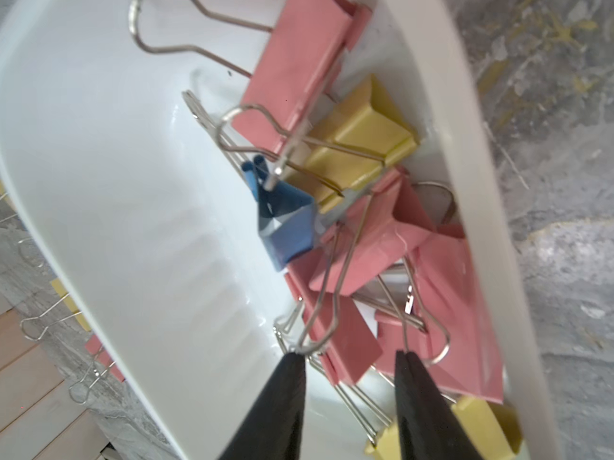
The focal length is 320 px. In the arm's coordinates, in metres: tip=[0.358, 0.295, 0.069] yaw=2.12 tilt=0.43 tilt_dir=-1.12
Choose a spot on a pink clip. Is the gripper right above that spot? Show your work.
Pink clip: at (384, 226)
Where the gripper would land: (399, 275)
Error right in the image: about -0.002 m
Error up in the image: about 0.028 m
Image right, in the arm's axes = (cos(yaw), sin(yaw)) = (cos(2.12), sin(2.12)) = (-0.522, 0.853)
Image up, in the arm's axes = (-sin(yaw), cos(yaw)) = (-0.853, -0.522)
Move = error right * image right + error up * image up = -0.002 * (-0.522, 0.853) + 0.028 * (-0.853, -0.522) = (-0.023, -0.016) m
New position = tip + move = (0.358, 0.295) + (-0.023, -0.016) = (0.335, 0.279) m
Distance to move = sqrt((-0.023)^2 + (-0.016)^2) = 0.028 m
Lined up (within 0.02 m)? 0.028 >= 0.02, so no
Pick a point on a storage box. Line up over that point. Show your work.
Storage box: at (88, 127)
Where the gripper would land: (399, 275)
Error right in the image: about -0.113 m
Error up in the image: about 0.054 m
Image right, in the arm's axes = (cos(yaw), sin(yaw)) = (cos(2.12), sin(2.12)) = (-0.522, 0.853)
Image up, in the arm's axes = (-sin(yaw), cos(yaw)) = (-0.853, -0.522)
Move = error right * image right + error up * image up = -0.113 * (-0.522, 0.853) + 0.054 * (-0.853, -0.522) = (0.013, -0.125) m
New position = tip + move = (0.358, 0.295) + (0.013, -0.125) = (0.371, 0.170) m
Distance to move = sqrt(0.013^2 + (-0.125)^2) = 0.126 m
Lined up to begin with (within 0.02 m)? 0.126 >= 0.02, so no
